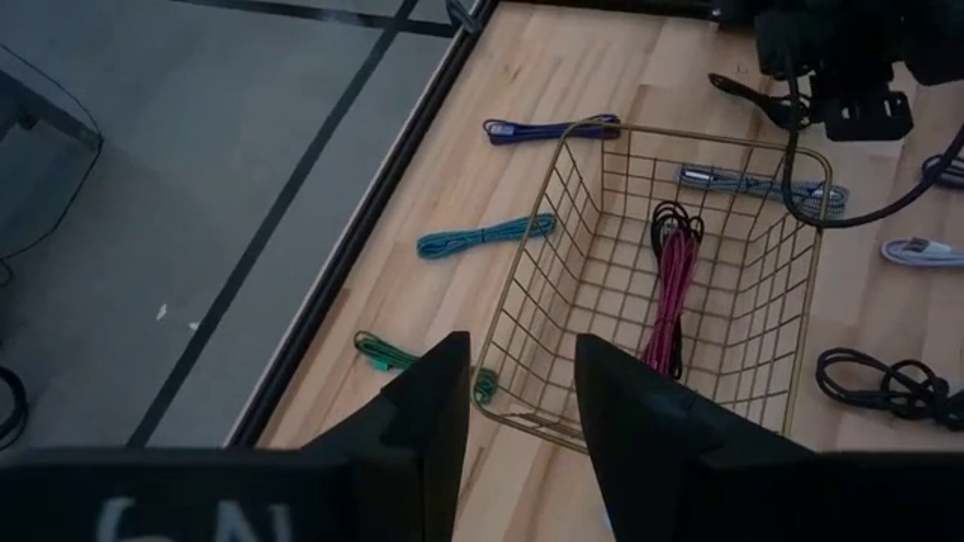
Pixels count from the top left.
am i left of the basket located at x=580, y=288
yes
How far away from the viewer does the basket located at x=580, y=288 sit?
524 mm
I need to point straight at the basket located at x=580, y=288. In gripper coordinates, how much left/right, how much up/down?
right 91 mm and down 136 mm
